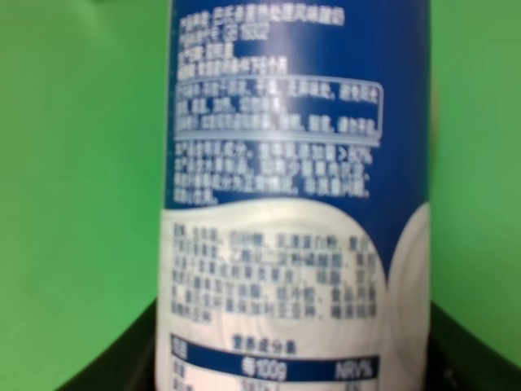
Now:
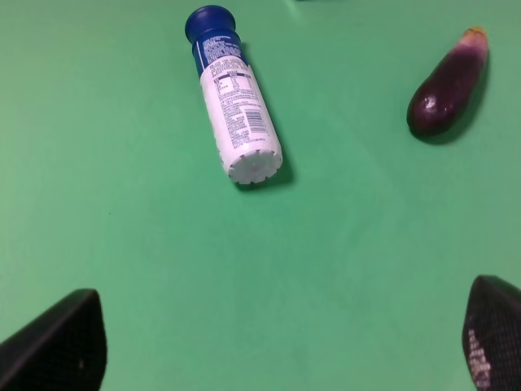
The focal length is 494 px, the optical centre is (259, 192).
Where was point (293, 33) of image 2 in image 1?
[90, 75]
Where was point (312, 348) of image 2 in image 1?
out of view
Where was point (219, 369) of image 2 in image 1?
out of view
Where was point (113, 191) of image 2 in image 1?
out of view
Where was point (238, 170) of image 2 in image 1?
out of view
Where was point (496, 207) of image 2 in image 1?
out of view
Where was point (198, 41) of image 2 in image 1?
out of view
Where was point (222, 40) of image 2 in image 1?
out of view
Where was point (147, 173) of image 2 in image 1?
out of view
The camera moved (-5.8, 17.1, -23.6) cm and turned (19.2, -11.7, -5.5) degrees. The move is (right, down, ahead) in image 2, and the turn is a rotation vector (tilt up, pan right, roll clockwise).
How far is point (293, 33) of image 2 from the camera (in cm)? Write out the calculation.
In image 1: (90, 75)
Lens distortion: small
With the camera's turn undone = (90, 75) rotated by (-19.2, 11.7, 5.5) degrees = (203, 235)
Disparity in y = 235 - 33 = 202 px
Pixels from centre = 235 - 192 = 43 px
Depth = (focal length * move down - pixels from centre * move ahead) / disparity = (494 * 17.1 - 43 * (-23.6)) / 202 = (8447.4 - (-1014.8)) / 202 = 9462.2 / 202 = 46.8 cm
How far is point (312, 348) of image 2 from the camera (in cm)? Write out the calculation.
In image 1: out of view, so can't triangulate
Depth: about 34.1 cm
